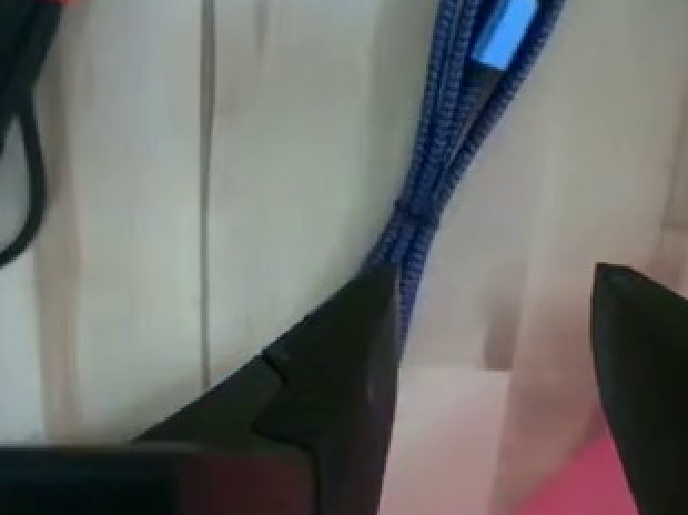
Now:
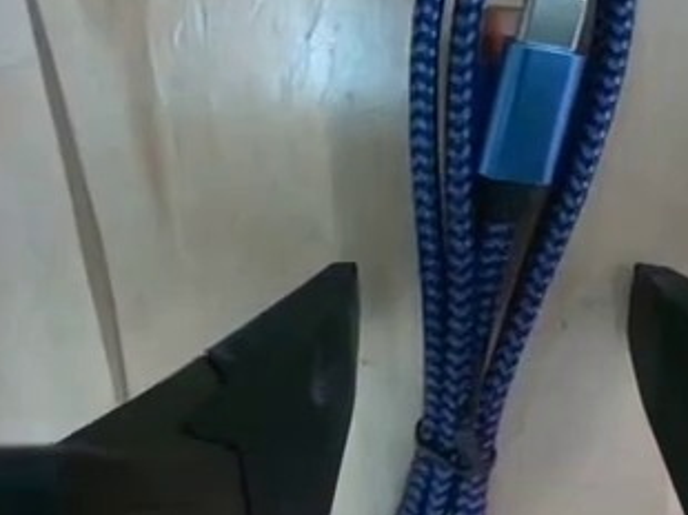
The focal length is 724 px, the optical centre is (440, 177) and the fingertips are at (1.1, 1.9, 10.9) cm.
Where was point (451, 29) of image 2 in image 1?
out of view
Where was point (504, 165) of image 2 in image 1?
[484, 55]
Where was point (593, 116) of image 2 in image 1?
[536, 39]
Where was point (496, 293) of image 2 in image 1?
[462, 127]
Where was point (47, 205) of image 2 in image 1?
[184, 22]
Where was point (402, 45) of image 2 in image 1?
out of view
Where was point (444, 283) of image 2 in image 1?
[436, 115]
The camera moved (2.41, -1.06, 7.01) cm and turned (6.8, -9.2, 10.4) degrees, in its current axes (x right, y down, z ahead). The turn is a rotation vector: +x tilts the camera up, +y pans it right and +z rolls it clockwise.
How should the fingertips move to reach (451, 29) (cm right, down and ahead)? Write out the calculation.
Match in image 1: out of view, so can't triangulate
Depth by eye: about 9.0 cm
Right of the camera = (x - centre x) * depth / focal length = (451 - 440) * 9.0 / 724 = 0.1 cm
Down from the camera = (y - centre y) * depth / focal length = (29 - 177) * 9.0 / 724 = -1.8 cm
Offset = (right, down, depth) - fingertips = (0.1, -1.8, 9.0) - (1.1, 1.9, 10.9) = (-1.0, -3.7, -1.9) cm
Would the fingertips close on that exact spot? no
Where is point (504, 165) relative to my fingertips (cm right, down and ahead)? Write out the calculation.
Match in image 1: (484, 55)
Lens distortion: small
With the camera's turn undone = (484, 55) rotated by (-6.8, 9.2, -10.4) degrees = (586, 124)
Shift in x = 586 - 504 = 82 px
Pixels from centre = 586 - 440 = 146 px
Depth = (focal length * move right - pixels from centre * move ahead) / shift = (724 * 2.41 - 146 * 7.01) / 82 = (1744.84 - 1023.46) / 82 = 721.38 / 82 = 8.8 cm
Right of the camera = (x - centre x) * depth / focal length = (504 - 440) * 8.8 / 724 = 0.8 cm
Down from the camera = (y - centre y) * depth / focal length = (165 - 177) * 8.8 / 724 = -0.1 cm
Offset = (right, down, depth) - fingertips = (0.8, -0.1, 8.8) - (1.1, 1.9, 10.9) = (-0.3, -2.0, -2.1) cm
Would the fingertips close on that exact spot? no
